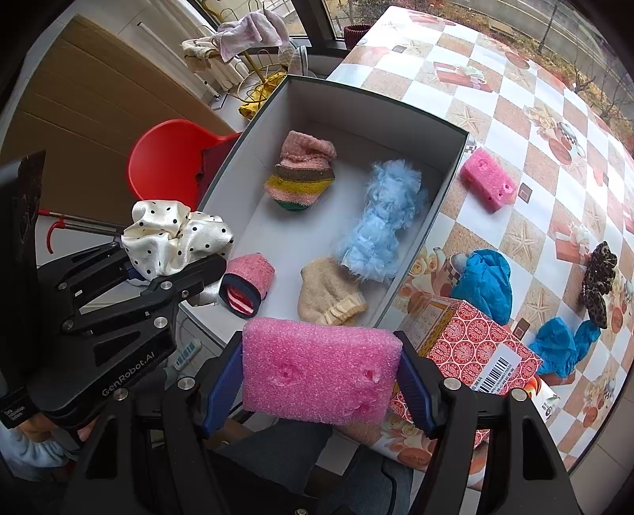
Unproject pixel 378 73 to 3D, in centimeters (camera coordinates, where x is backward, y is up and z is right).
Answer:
(-28.1, 30.8, 9.2)

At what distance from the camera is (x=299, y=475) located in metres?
0.29

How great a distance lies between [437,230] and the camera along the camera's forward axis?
0.851 ft

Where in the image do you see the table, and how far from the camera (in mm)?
(495,106), 233 mm

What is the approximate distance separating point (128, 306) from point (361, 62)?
0.44 meters

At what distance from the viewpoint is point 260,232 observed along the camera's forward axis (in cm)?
31.1

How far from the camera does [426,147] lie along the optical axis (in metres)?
0.23

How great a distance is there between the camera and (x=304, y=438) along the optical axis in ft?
1.24

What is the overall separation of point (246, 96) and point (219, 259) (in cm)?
121.3

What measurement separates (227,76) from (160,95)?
24.47 inches

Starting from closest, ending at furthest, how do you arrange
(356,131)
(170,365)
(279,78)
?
1. (356,131)
2. (279,78)
3. (170,365)

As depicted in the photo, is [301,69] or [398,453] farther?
[301,69]

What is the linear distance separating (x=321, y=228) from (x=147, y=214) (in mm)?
207

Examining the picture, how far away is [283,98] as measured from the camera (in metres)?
0.23

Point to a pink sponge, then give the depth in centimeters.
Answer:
(317, 376), 9.9 centimeters

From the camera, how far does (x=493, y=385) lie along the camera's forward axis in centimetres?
10.6

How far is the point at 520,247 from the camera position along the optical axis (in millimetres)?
229

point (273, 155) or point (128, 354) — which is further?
point (273, 155)

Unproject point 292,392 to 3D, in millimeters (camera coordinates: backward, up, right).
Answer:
(-99, -55, -12)
